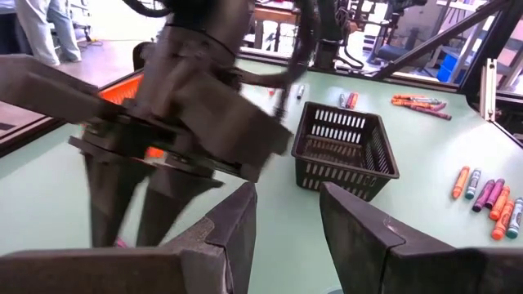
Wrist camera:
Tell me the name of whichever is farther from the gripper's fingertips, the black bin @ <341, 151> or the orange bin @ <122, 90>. orange bin
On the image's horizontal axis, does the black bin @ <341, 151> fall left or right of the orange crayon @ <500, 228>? left
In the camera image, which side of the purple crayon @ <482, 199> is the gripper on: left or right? left
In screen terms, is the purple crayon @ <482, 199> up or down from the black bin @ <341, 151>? down
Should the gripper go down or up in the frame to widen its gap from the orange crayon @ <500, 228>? up
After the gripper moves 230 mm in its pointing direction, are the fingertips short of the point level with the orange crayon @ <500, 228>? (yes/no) No
